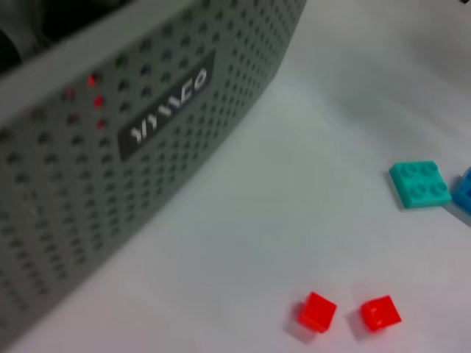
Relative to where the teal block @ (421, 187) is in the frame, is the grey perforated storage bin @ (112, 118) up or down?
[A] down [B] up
B
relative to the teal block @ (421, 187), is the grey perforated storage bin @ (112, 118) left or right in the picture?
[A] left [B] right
A
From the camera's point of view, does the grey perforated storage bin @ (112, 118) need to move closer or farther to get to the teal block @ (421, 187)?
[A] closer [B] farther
B
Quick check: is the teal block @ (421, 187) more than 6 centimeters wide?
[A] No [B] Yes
A
